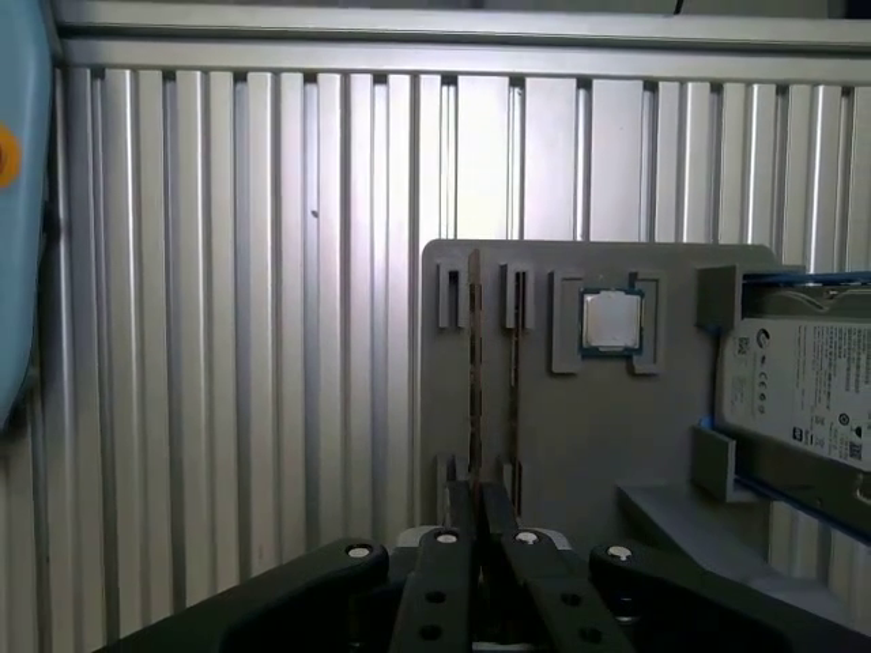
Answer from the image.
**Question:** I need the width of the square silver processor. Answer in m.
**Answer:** 0.032

